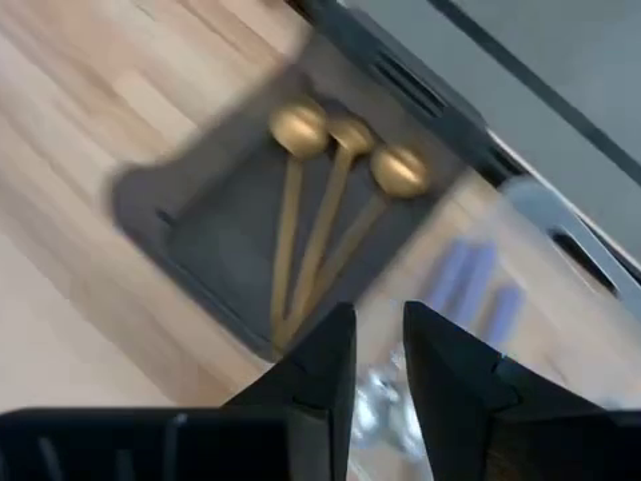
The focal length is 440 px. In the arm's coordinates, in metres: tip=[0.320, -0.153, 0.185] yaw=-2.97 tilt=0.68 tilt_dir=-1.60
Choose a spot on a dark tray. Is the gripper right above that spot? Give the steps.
Dark tray: at (208, 234)
Spot straight below the gripper: (317, 354)
Gap right in the picture ≈ -0.076 m
Gap up in the picture ≈ 0.079 m
Picture right, in the arm's axes = (cos(yaw), sin(yaw)) = (cos(-2.97), sin(-2.97)) = (-0.985, -0.171)
Picture up, in the arm's axes = (-sin(yaw), cos(yaw)) = (0.171, -0.985)
Move = gap right · picture right + gap up · picture up = -0.076 · (-0.985, -0.171) + 0.079 · (0.171, -0.985) = (0.088, -0.065) m
Goal = tip + move = (0.320, -0.153) + (0.088, -0.065) = (0.408, -0.218) m
Distance to move = √(0.088² + (-0.065)²) = 0.109 m
Lined up (within 0.02 m)? 0.109 ≥ 0.02, so no
